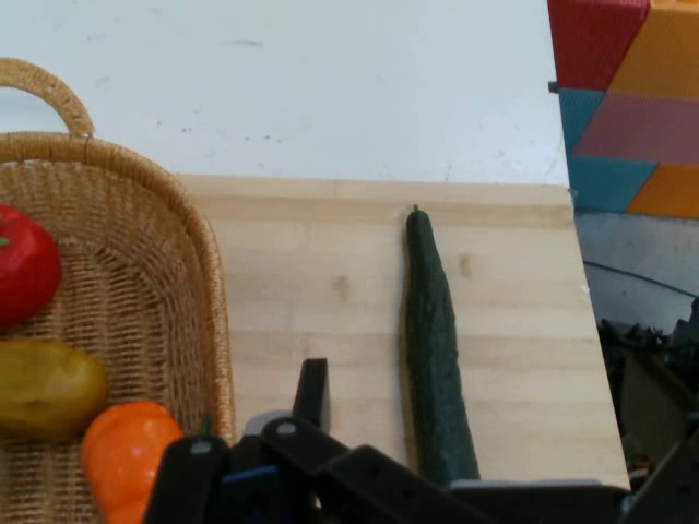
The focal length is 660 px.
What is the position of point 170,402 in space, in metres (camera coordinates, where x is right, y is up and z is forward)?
(-0.117, -0.092, 0.436)

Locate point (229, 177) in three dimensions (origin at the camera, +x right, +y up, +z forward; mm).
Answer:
(-99, 70, 545)

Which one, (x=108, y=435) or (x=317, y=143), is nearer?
(x=108, y=435)

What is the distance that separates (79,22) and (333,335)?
0.413 m

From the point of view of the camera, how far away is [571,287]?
505mm

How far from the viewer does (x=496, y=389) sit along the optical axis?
46.1 cm

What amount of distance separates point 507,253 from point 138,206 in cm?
28.2

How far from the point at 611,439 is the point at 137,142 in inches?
17.21

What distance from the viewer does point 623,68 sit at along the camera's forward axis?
947mm

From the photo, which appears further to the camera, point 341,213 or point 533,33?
point 533,33

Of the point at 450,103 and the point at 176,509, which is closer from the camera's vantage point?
the point at 176,509

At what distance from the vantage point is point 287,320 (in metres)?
0.479

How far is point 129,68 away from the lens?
2.012 ft

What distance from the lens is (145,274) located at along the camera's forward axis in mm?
482

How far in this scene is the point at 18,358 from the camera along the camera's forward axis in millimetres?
384

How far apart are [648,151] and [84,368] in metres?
0.992

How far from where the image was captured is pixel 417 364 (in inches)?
17.67

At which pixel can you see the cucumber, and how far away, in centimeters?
(435, 349), 44.7 centimeters
